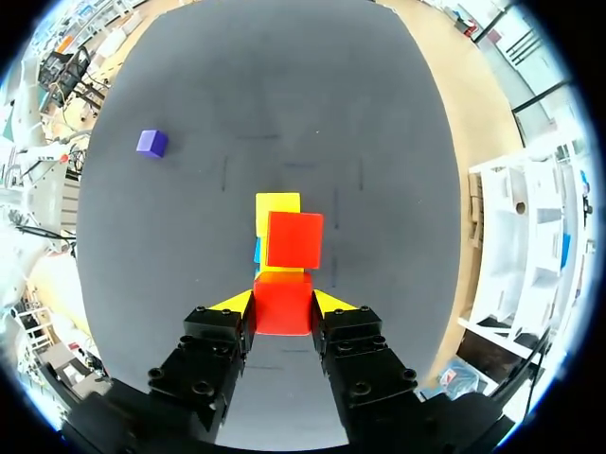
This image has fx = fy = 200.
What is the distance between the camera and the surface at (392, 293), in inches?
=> About 8.7 inches.
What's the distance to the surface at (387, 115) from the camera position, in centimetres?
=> About 22.9 centimetres.
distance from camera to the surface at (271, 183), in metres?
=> About 0.224 metres.
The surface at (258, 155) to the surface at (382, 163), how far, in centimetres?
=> About 15.3 centimetres.
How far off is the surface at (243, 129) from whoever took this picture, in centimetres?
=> About 22.6 centimetres.
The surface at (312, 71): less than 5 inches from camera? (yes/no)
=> No.
